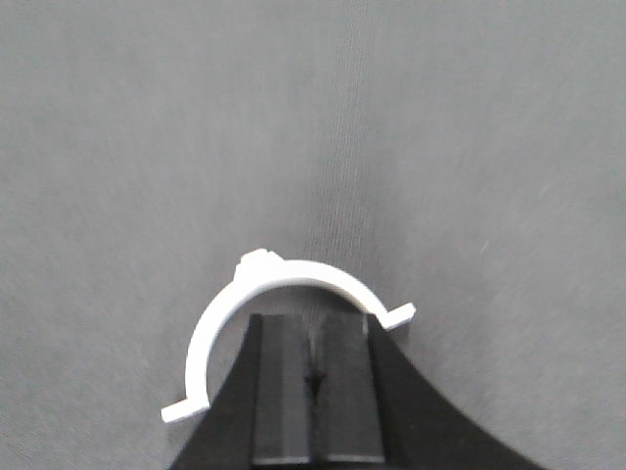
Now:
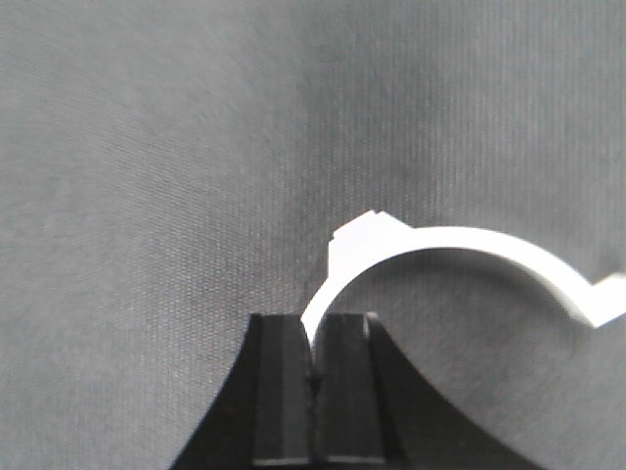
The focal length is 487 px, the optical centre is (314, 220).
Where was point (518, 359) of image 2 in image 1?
hidden
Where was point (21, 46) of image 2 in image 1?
[82, 143]
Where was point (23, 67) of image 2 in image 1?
[80, 154]
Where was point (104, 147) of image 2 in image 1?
[115, 204]
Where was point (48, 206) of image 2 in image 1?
[68, 233]
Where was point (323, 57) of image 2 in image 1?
[257, 177]
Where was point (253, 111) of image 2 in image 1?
[211, 198]
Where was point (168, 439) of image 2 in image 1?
[101, 396]
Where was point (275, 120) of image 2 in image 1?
[222, 205]
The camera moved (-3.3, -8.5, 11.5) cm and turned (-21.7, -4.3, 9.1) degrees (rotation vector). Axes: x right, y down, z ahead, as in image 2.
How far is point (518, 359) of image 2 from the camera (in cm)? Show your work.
Match in image 1: hidden, so can't triangulate
Depth by eye ≈ 18.5 cm
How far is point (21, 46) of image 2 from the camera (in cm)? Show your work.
Match in image 1: (82, 143)
Lens distortion: small
With the camera's turn undone = (82, 143) rotated by (21.7, 4.3, -9.1) degrees = (74, -20)
Parallax in y = -20 - 46 = -66 px
Pixels from centre = -20 - 220 = -240 px
Depth = (focal length * move down - pixels from centre * move ahead) / parallax = (487 * (-8.5) - (-240) * 11.5) / (-66) = (-4139.5 - (-2760)) / (-66) = -1379.5 / (-66) = 20.9 cm
